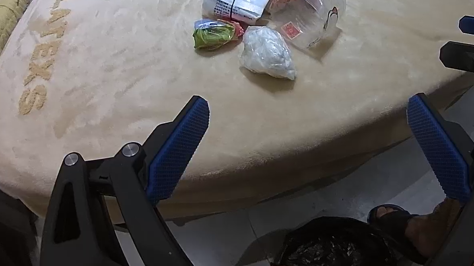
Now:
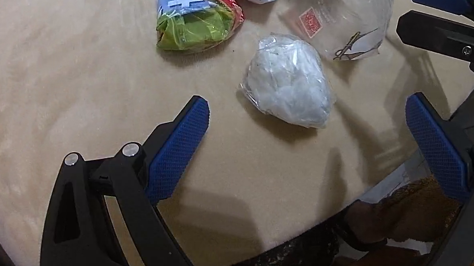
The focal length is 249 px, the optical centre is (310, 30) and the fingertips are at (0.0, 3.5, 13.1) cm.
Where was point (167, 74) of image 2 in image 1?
[201, 61]
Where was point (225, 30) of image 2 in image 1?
[230, 34]
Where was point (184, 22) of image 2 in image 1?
[207, 31]
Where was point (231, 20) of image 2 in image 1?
[233, 29]
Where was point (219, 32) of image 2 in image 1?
[227, 36]
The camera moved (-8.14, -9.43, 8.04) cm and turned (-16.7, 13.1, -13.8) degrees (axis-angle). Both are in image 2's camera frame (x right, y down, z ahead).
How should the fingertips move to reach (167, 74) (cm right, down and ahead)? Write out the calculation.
Same point in image 1: (201, 61)
Lens distortion: large, but it mostly cancels out here
Without the rotation = (201, 61) rotated by (16.7, -13.1, 13.8) degrees = (125, -52)
Parallax in y = -52 - 74 = -126 px
Pixels from centre = -52 - 30 = -82 px
Depth = (focal length * move down - pixels from centre * move ahead) / parallax = (249 * (-9.43) - (-82) * 8.04) / (-126) = (-2348.07 - (-659.28)) / (-126) = -1688.79 / (-126) = 13.4 cm
Right of the camera ~ -8.8 cm
Down from the camera ~ 2.7 cm
Offset = (right, down, depth) - fingertips = (-8.8, 2.7, 13.4) - (0.0, 3.5, 13.1) = (-8.8, -0.8, 0.3) cm
Would closing now pinch that exact spot? no
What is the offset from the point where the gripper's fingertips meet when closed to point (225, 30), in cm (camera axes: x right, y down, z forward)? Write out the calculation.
Same point in image 1: (230, 34)
Lens distortion: small
Without the rotation = (230, 34) rotated by (16.7, -13.1, 13.8) degrees = (166, -75)
Parallax in y = -75 - 30 = -105 px
Pixels from centre = -75 - 30 = -105 px
Depth = (focal length * move down - pixels from centre * move ahead) / parallax = (249 * (-9.43) - (-105) * 8.04) / (-105) = (-2348.07 - (-844.2)) / (-105) = -1503.87 / (-105) = 14.3 cm
Right of the camera ~ -5.1 cm
Down from the camera ~ 0.0 cm
Offset = (right, down, depth) - fingertips = (-5.1, 0.0, 14.3) - (0.0, 3.5, 13.1) = (-5.1, -3.5, 1.2) cm
Would closing now pinch that exact spot? no
